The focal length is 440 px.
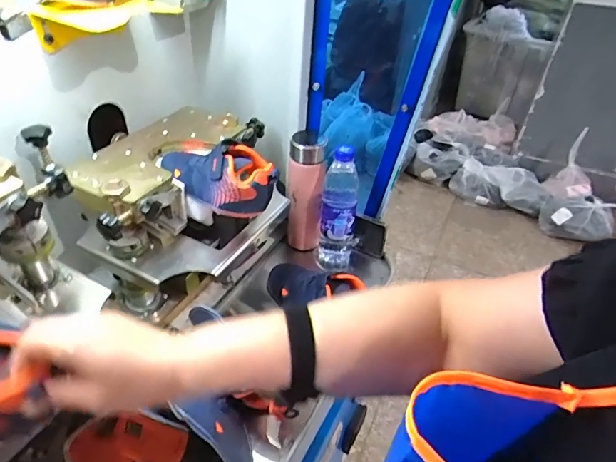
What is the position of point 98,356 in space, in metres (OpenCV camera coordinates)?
(-0.158, 0.094, 0.326)

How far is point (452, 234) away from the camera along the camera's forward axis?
2219 mm

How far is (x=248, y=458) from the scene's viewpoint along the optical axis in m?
0.533

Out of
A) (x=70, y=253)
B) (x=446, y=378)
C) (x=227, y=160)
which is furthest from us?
(x=70, y=253)

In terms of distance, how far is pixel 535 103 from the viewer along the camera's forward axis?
231.7 centimetres

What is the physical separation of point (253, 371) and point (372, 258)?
1.726ft

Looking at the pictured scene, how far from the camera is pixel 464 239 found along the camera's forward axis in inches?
85.97

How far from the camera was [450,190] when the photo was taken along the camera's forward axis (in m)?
2.545

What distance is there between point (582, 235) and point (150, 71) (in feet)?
7.064

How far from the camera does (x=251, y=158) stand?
24.62 inches

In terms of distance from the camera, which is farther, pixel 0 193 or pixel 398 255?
pixel 398 255

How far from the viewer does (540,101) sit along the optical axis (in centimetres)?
232.0

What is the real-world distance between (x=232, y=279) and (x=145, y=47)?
425 mm

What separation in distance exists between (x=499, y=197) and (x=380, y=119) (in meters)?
0.894

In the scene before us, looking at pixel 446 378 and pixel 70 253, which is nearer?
pixel 446 378

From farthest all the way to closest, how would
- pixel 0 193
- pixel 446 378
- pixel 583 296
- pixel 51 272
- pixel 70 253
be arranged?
1. pixel 70 253
2. pixel 51 272
3. pixel 0 193
4. pixel 583 296
5. pixel 446 378

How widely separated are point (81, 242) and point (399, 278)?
145.0 cm

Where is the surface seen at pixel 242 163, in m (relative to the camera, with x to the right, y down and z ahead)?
(-0.094, -0.096, 0.626)

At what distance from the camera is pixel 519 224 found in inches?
88.97

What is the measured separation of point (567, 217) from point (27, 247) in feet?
7.577

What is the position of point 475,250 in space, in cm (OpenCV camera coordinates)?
(77.7, 9.1, 210.0)

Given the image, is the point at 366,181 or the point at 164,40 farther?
the point at 366,181

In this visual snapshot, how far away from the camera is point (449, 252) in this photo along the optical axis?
6.650 feet
